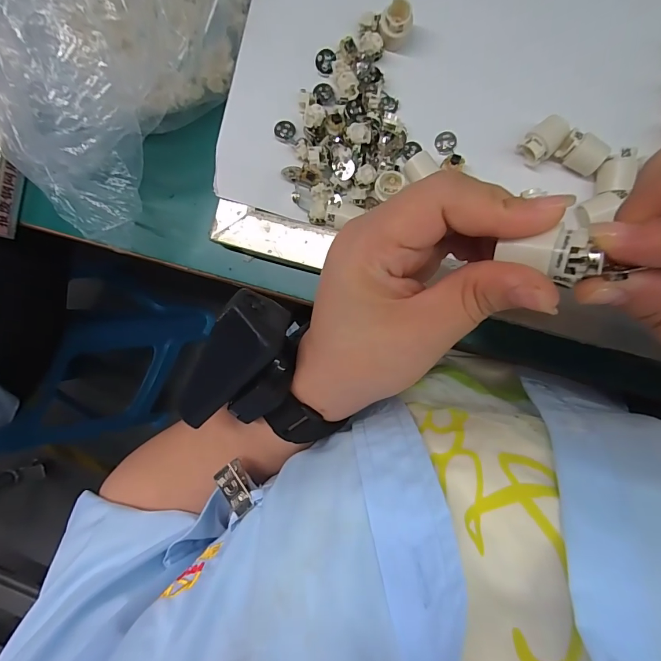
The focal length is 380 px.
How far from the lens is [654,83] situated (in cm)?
27.6

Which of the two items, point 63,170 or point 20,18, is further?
point 63,170

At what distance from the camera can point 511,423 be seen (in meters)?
0.186

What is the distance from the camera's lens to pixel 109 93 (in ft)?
0.763

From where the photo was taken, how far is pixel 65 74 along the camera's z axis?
0.229 m

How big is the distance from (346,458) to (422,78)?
0.393 metres

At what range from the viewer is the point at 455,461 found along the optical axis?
0.159 m

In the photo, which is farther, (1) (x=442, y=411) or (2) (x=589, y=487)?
(1) (x=442, y=411)

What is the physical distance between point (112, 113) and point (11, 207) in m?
0.170

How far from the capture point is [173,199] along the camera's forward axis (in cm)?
31.8

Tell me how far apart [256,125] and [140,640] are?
0.960 ft

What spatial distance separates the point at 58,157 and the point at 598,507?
0.376m

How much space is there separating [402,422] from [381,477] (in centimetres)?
3.5

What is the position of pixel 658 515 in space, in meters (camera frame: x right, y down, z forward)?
(0.122, 0.069, 0.142)

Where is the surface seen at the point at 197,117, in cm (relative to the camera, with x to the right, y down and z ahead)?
(-10.7, -17.1, 30.6)

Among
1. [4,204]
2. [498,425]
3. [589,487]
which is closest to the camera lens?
[589,487]

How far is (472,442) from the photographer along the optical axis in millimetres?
169

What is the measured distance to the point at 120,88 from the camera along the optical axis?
0.238 m

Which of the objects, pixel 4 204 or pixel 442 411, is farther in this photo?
pixel 4 204

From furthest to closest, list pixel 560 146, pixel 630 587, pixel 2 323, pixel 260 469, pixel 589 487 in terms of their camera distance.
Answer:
1. pixel 2 323
2. pixel 560 146
3. pixel 260 469
4. pixel 589 487
5. pixel 630 587

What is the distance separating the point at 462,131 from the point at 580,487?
1.190 feet

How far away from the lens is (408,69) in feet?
1.277

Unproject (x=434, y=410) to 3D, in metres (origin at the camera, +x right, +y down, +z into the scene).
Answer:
(0.053, 0.041, 0.197)
